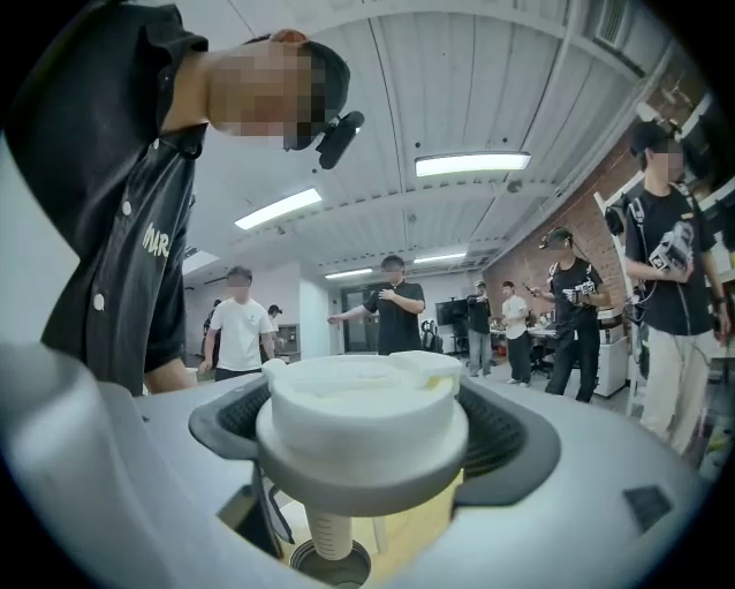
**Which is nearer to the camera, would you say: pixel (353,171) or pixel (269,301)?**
Pixel (353,171) is closest.

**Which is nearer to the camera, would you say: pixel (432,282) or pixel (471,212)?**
Pixel (471,212) is closest.

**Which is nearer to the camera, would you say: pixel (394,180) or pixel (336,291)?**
Pixel (394,180) is closest.

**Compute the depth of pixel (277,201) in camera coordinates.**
Maybe 1.63 meters.

